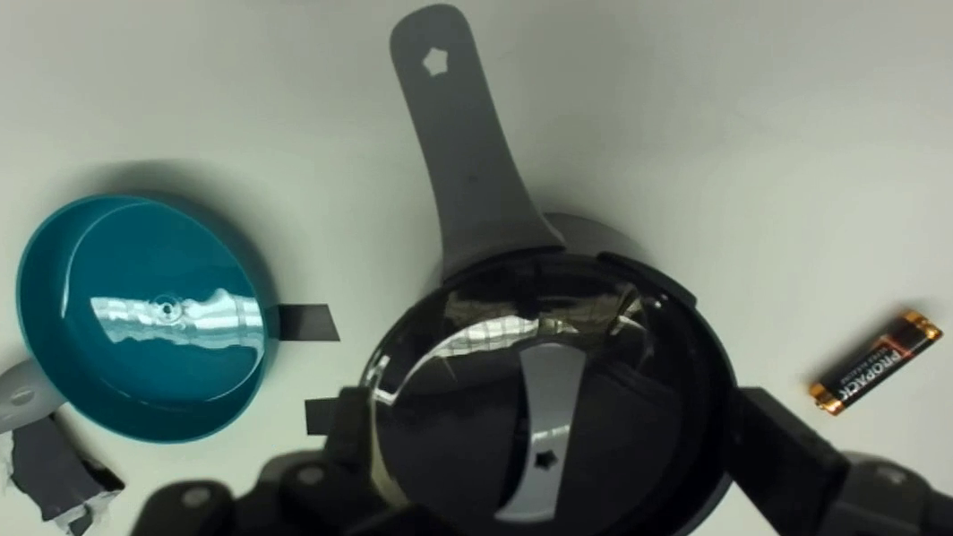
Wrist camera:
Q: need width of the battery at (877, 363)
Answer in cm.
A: 2cm
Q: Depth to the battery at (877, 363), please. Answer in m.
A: 0.26m
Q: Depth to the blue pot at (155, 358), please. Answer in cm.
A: 31cm
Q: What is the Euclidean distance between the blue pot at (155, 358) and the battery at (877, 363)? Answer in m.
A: 0.31m
